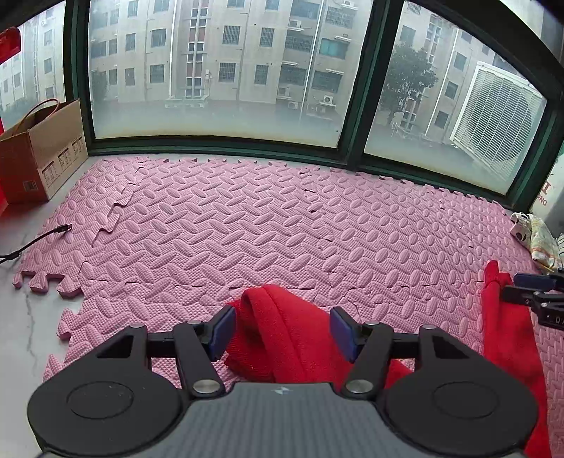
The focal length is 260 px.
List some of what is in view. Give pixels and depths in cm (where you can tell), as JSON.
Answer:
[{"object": "brown cardboard box", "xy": [42, 152]}, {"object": "pink interlocking foam floor mat", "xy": [268, 226], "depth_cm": 33.4}]

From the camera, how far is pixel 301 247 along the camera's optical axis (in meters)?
0.314

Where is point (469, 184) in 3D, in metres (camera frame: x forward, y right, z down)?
(0.591, 0.529, -0.182)

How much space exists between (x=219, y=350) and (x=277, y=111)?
1.609 feet

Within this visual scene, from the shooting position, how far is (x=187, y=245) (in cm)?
29.0

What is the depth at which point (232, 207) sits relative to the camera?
13.75 inches

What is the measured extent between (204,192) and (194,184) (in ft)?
0.095

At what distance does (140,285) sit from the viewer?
24.0cm

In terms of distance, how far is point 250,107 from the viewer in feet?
1.528

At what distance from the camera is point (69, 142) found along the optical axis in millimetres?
355

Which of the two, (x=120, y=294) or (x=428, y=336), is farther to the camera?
(x=120, y=294)

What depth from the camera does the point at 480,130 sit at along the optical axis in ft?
1.585

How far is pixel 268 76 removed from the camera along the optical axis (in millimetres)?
423

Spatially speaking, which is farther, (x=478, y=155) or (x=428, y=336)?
(x=478, y=155)

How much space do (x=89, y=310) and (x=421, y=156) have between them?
0.695 meters

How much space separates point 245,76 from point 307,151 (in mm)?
201

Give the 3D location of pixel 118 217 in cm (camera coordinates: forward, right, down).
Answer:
(30.1, -22.3, -4.1)

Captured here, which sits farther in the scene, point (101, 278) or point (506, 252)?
point (506, 252)
